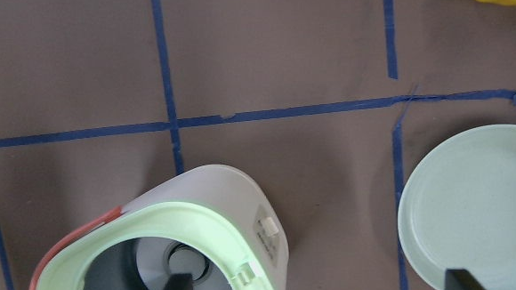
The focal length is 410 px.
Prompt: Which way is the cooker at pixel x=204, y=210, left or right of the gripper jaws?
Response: left

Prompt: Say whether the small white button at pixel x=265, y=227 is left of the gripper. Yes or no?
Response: Yes

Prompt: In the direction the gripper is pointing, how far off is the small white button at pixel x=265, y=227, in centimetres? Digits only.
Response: 21.2

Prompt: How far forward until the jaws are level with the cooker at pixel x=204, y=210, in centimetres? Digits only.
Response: 14.0

